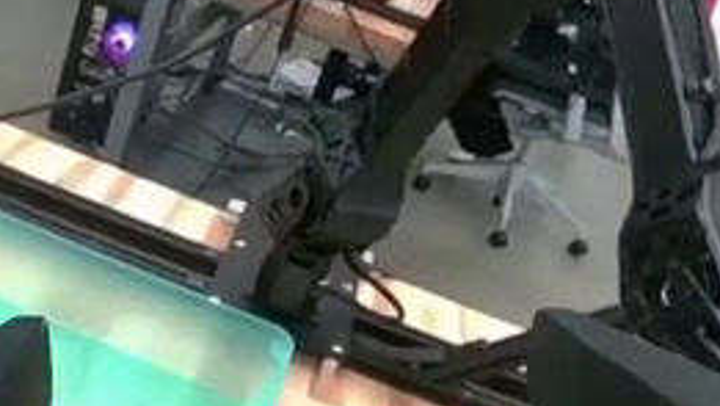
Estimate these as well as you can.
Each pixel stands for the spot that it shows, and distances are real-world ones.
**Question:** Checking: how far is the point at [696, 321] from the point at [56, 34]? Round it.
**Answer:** It's about 3.8 m.

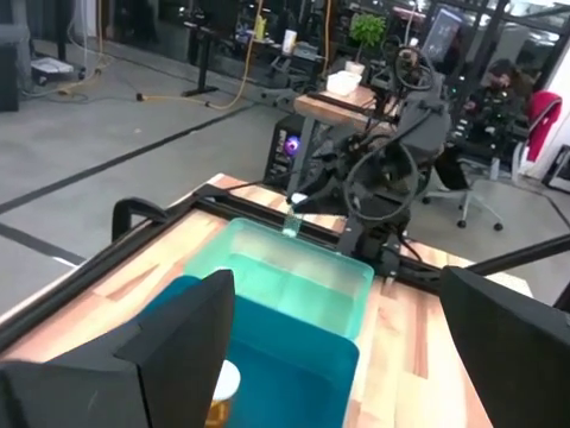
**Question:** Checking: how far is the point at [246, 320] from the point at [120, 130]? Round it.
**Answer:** It's about 3.4 m.

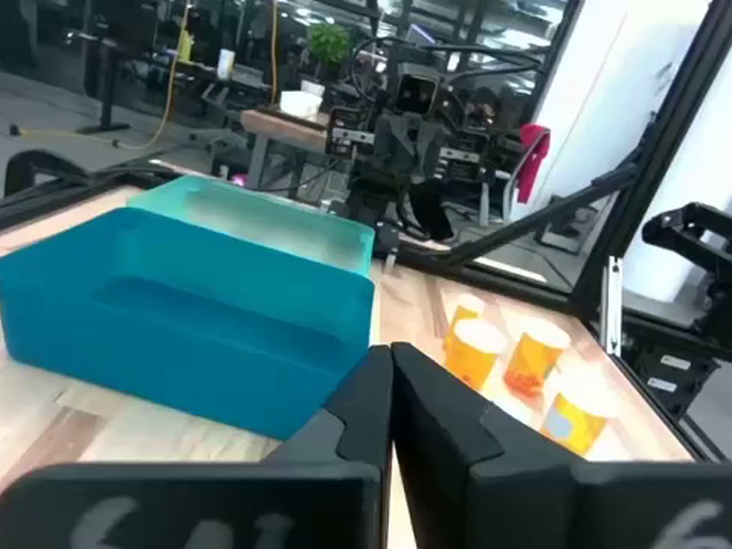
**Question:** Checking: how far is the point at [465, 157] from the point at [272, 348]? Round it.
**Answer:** It's about 0.3 m.

